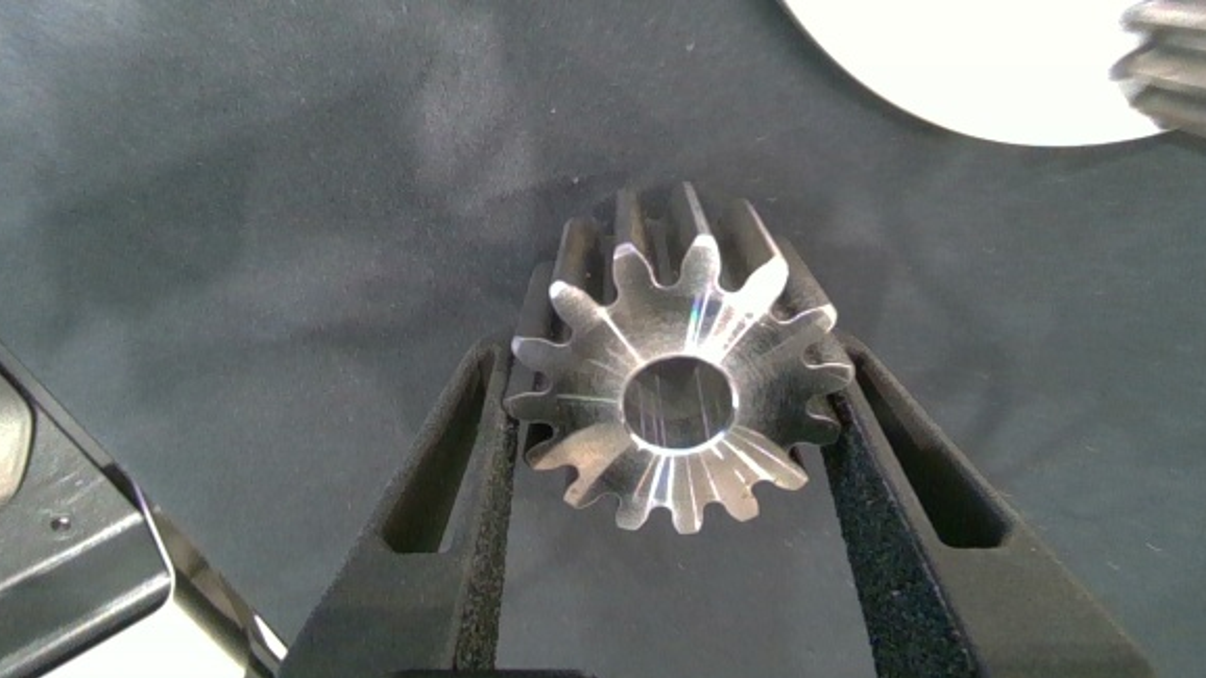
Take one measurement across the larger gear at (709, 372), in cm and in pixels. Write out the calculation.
True span ≈ 4.9 cm
Edge pixels: (523, 315), (828, 409)
Span in the image = √((828 - 523)² + (409 - 315)²) = 319 px
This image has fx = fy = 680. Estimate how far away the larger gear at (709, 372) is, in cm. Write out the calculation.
Depth = focal length × true span / span in the image = 680 × 4.9 / 319 = 10.4 cm
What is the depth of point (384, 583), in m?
0.072
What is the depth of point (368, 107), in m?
0.130
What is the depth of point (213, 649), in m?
0.295
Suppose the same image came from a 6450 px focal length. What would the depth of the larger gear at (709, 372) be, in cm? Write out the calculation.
Depth = focal length × true span / span in the image = 6450 × 4.9 / 319 = 99.1 cm
